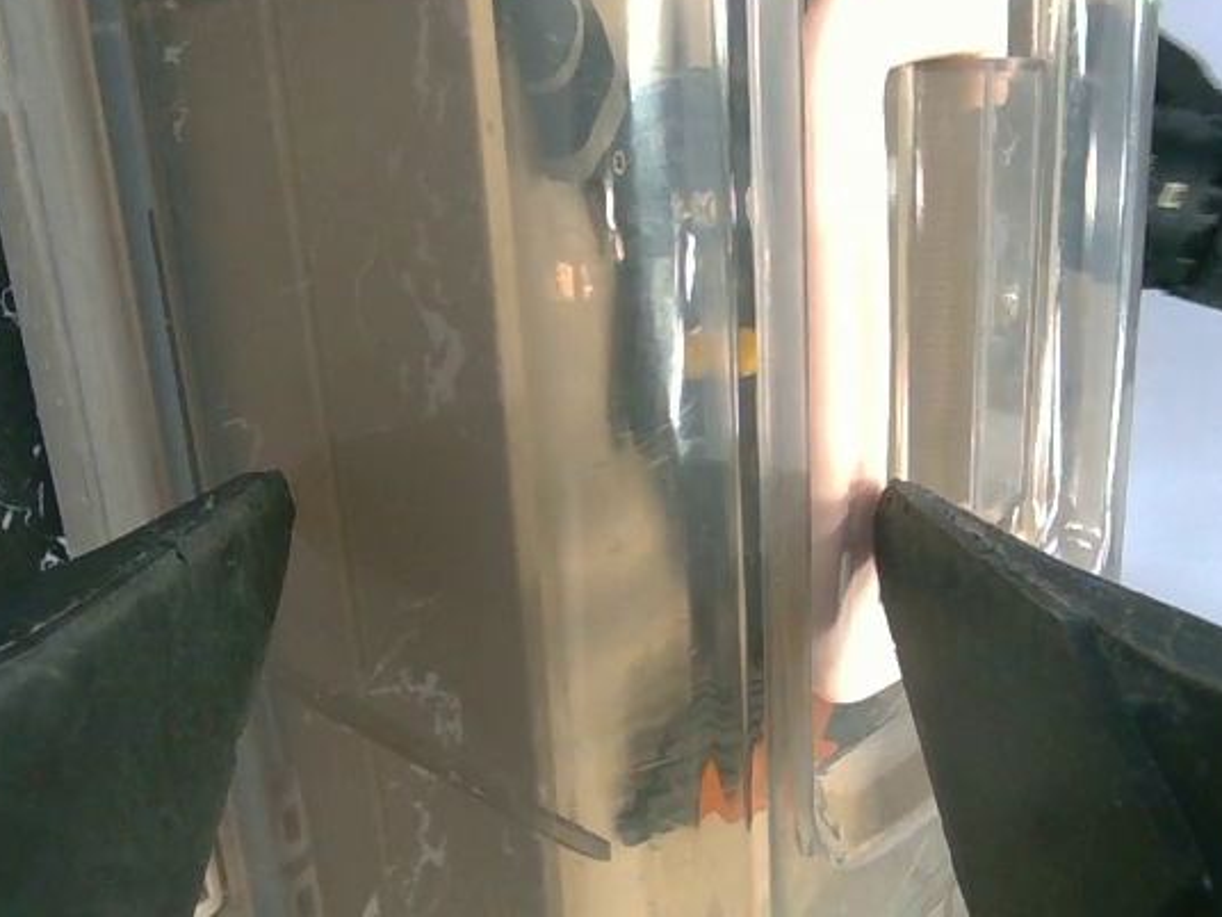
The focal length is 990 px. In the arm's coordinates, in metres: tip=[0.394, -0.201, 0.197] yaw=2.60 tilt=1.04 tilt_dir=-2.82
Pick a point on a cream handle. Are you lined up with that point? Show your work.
Cream handle: pixel (853, 279)
Going straight down, the gripper lands at: (577, 496)
Error right in the picture ≈ 0.021 m
Error up in the picture ≈ 0.033 m
Picture right, in the arm's axes = (cos(yaw), sin(yaw)) = (cos(2.60), sin(2.60)) = (-0.857, 0.516)
Picture up, in the arm's axes = (-sin(yaw), cos(yaw)) = (-0.516, -0.857)
Move = error right * picture right + error up * picture up = 0.021 * (-0.857, 0.516) + 0.033 * (-0.516, -0.857) = (-0.035, -0.017) m
Goal = tip + move = (0.394, -0.201) + (-0.035, -0.017) = (0.359, -0.218) m
Distance to move = sqrt((-0.035)^2 + (-0.017)^2) = 0.039 m
Lined up (within 0.02 m)? 0.039 >= 0.02, so no
